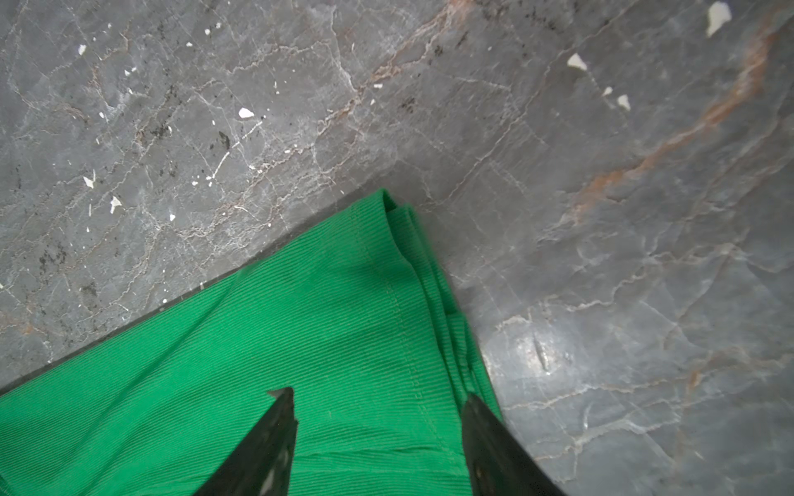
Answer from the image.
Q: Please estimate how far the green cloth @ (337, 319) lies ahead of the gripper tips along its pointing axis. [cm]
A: 5.7 cm
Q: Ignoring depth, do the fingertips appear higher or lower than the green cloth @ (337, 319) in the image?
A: lower
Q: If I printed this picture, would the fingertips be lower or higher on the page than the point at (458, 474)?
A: higher
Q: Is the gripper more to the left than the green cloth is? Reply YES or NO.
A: NO
